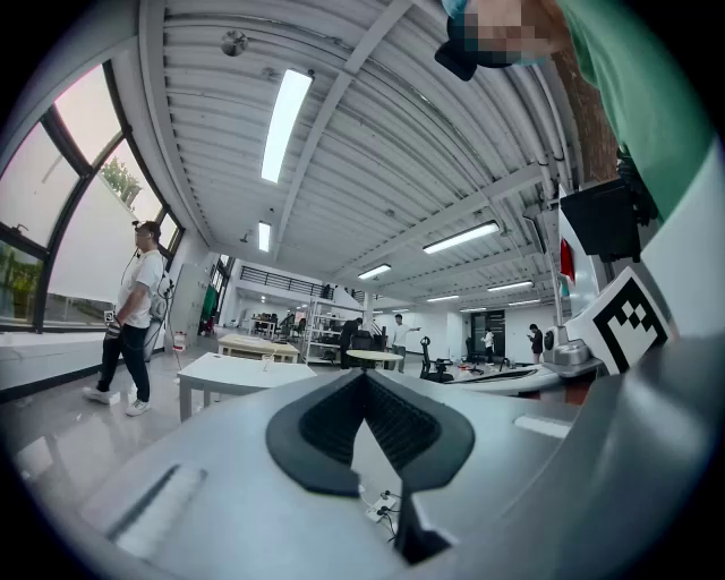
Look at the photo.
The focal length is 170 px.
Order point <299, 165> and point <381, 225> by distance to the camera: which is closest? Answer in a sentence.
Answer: Of point <299, 165> and point <381, 225>, the camera is closer to point <299, 165>.
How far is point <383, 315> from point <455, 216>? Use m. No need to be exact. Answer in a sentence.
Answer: The distance of point <383, 315> from point <455, 216> is about 4.0 m.
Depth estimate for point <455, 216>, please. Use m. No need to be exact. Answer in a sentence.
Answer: The image puts point <455, 216> at a depth of 2.1 m.
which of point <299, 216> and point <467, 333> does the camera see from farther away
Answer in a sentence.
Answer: Between point <299, 216> and point <467, 333>, the object deeper in the scene is point <467, 333>.
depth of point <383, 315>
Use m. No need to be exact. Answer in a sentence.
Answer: Relative to the camera, point <383, 315> sits at a depth of 5.5 m.
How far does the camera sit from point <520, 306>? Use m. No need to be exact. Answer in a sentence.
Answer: Measured from the camera, point <520, 306> is 4.2 m away.
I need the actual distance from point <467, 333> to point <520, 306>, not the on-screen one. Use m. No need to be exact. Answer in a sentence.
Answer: From point <467, 333> to point <520, 306> it is 2.0 m.
